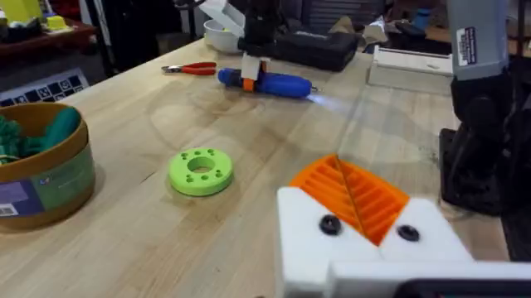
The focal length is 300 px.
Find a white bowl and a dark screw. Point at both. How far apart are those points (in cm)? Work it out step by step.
White bowl: at (220, 38), depth ~ 81.2 cm
Dark screw: at (327, 228), depth ~ 11.2 cm
Offset in the image plane ~ 36.2 cm
Depth offset = 81.2 - 11.2 = 70.0 cm
Total distance = sqrt(offset in the image plane**2 + depth offset**2) = sqrt(36.2**2 + 70.0**2) = 78.8 cm
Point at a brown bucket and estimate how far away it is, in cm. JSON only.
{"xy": [46, 181], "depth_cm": 31.9}
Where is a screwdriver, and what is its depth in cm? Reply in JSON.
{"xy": [275, 84], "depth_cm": 63.8}
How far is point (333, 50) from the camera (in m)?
0.753
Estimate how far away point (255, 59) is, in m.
0.597
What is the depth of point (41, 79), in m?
1.432
